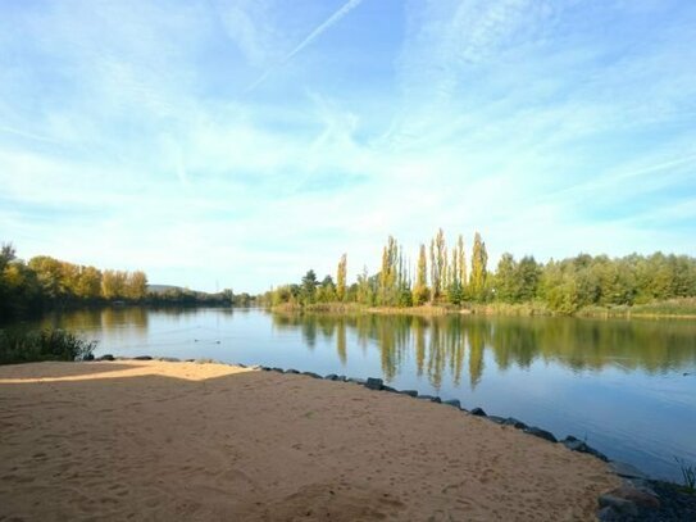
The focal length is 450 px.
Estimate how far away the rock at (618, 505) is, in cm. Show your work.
Edges: (598, 500), (637, 508)
Actual size ≈ 38.4 cm
Size in pixels = √((637 - 598)² + (508 - 500)²) = 40 px
Depth = focal length × actual size / size in pixels = 450 × 38.4 / 40 = 432.0 cm
